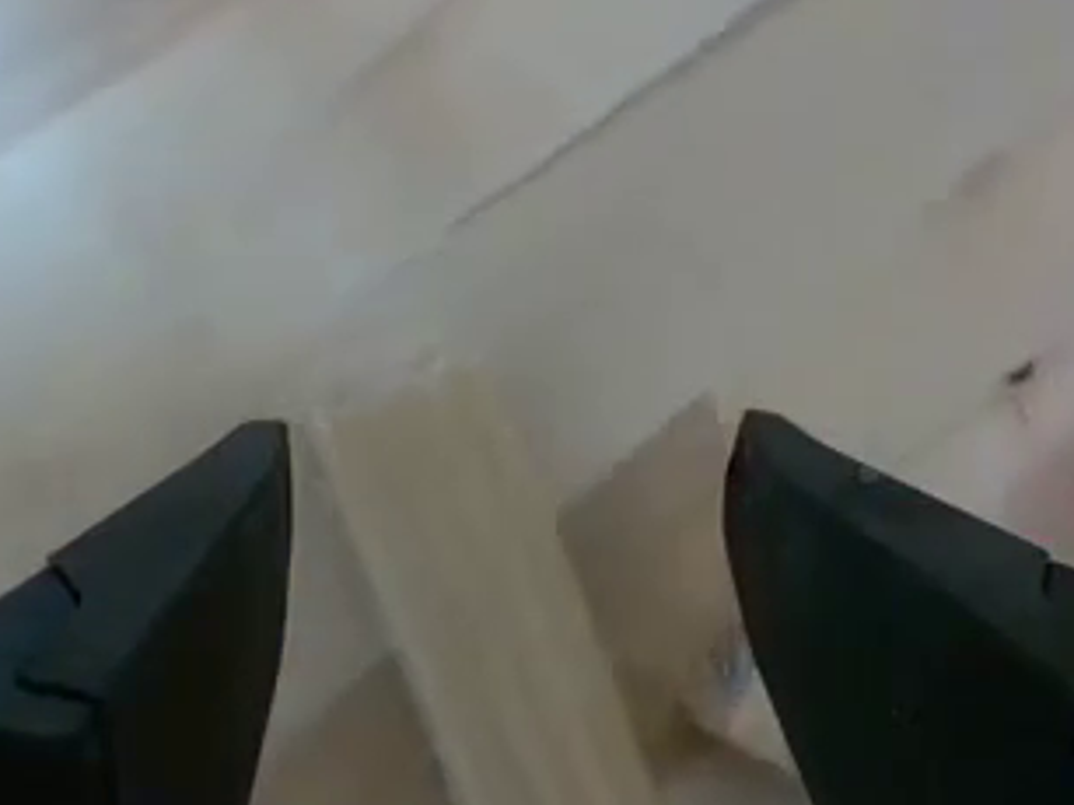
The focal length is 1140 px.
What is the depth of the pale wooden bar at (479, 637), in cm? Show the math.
Actual size ≈ 2.8 cm
Edge pixels: (403, 671), (582, 593)
Size in the image = √((582 − 403)² + (671 − 593)²) = 195 px
Depth = focal length × actual size / size in the image = 1140 × 2.8 / 195 = 16.4 cm
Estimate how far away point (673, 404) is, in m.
0.171
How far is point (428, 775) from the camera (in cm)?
16.1
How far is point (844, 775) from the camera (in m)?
0.083
